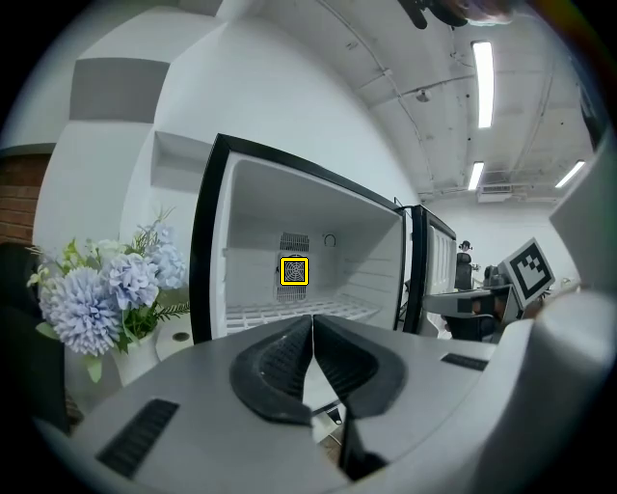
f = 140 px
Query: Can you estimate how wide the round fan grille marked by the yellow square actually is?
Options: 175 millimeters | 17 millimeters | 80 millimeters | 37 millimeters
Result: 80 millimeters
